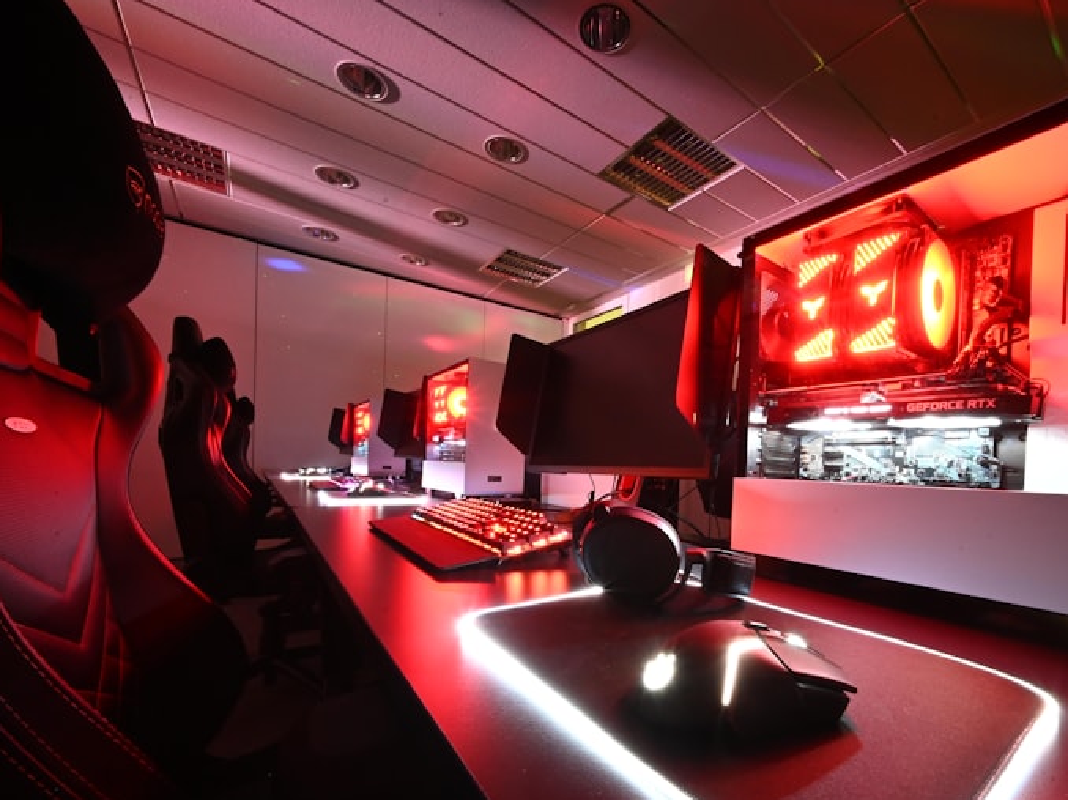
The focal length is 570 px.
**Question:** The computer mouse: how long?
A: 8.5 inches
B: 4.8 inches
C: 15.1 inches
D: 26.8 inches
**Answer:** B

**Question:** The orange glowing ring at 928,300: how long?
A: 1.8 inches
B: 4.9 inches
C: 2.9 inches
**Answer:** B

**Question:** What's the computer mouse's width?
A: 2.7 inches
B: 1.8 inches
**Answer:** A

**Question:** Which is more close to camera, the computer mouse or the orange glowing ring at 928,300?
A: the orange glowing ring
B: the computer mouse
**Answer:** B

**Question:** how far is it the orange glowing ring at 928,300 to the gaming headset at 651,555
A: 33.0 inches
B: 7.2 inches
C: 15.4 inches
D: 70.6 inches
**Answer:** C

